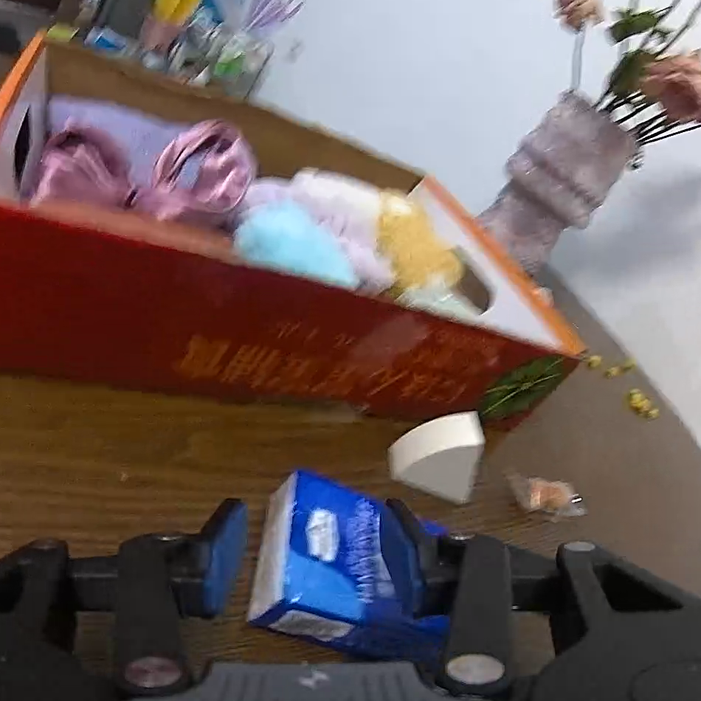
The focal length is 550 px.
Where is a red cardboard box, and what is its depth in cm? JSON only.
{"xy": [142, 326], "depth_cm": 18.4}
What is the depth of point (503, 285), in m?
0.370
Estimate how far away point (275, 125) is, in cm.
36.7
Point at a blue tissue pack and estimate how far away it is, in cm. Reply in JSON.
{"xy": [344, 566], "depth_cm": 15.9}
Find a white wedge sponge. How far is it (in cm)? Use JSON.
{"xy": [437, 455], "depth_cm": 24.3}
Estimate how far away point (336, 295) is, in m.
0.201
